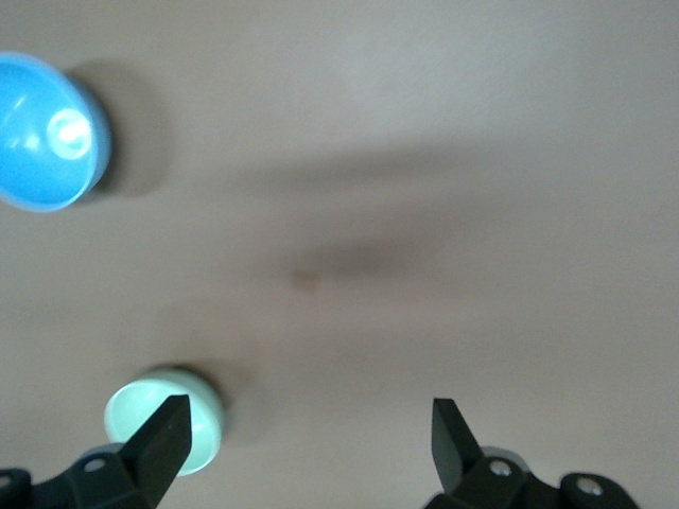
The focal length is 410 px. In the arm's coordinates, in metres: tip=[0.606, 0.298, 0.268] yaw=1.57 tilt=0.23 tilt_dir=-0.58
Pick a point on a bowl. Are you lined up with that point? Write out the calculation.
Bowl: pixel (55, 132)
Where the gripper would land: (363, 233)
Error right in the picture ≈ -0.310 m
Error up in the picture ≈ 0.105 m
Picture right, in the arm's axes = (cos(yaw), sin(yaw)) = (cos(1.57), sin(1.57)) = (0.001, 1.000)
Picture up, in the arm's axes = (-sin(yaw), cos(yaw)) = (-1.000, 0.001)
Move = error right × picture right + error up × picture up = -0.310 × (0.001, 1.000) + 0.105 × (-1.000, 0.001) = (-0.105, -0.310) m
New position = tip + move = (0.606, 0.298) + (-0.105, -0.310) = (0.501, -0.012) m
Length of the move = √((-0.105)² + (-0.310)²) = 0.327 m
Lined up (within 0.02 m)? 0.327 ≥ 0.02, so no
